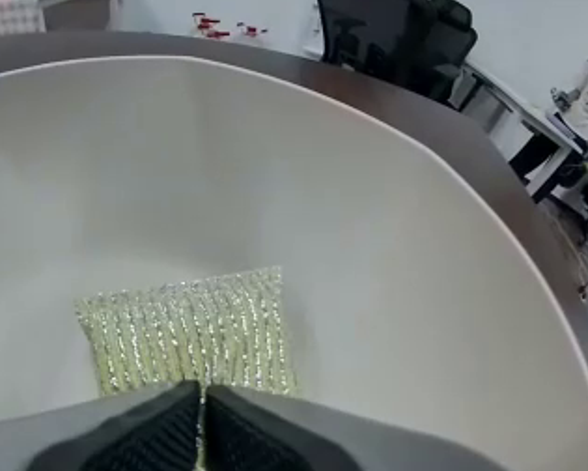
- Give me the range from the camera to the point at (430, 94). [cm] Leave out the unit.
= 139.1
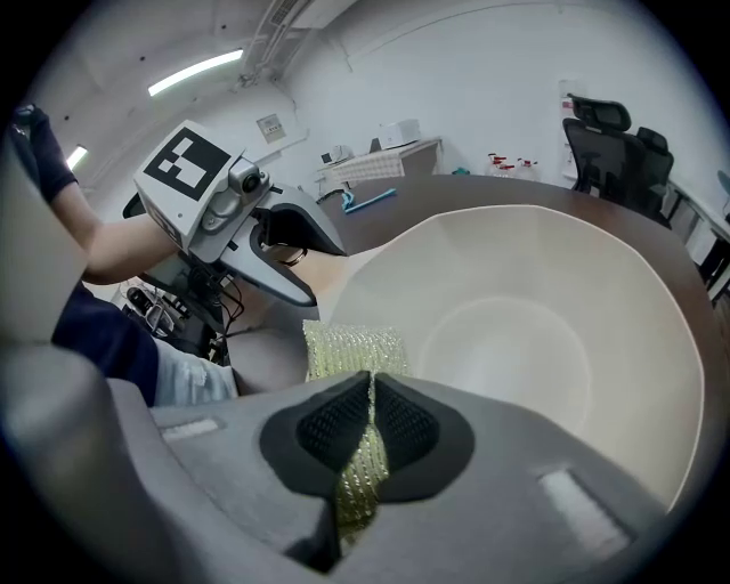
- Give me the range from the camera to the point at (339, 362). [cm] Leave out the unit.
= 12.1
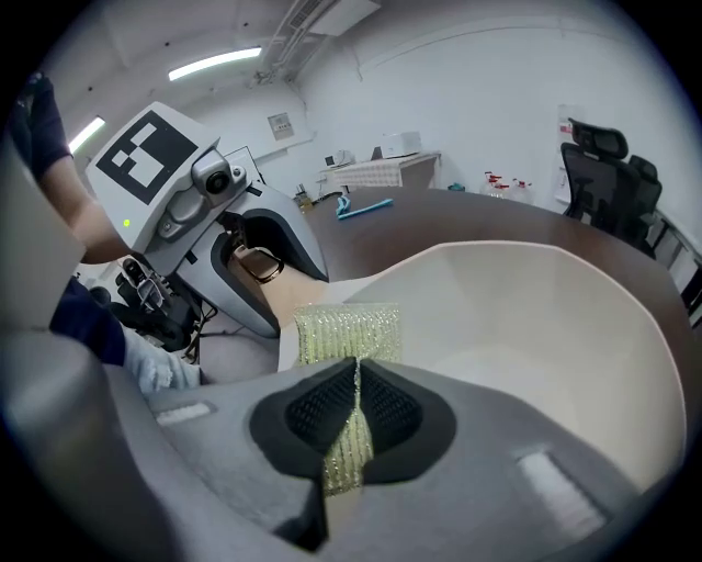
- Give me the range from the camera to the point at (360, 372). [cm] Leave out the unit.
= 10.1
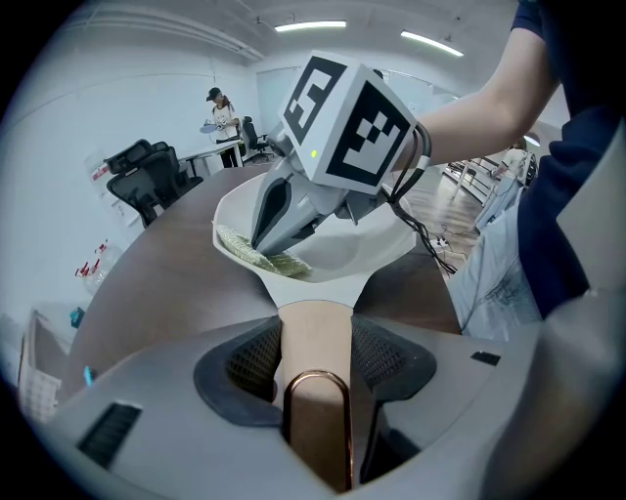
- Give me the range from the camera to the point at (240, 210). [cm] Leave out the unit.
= 24.3
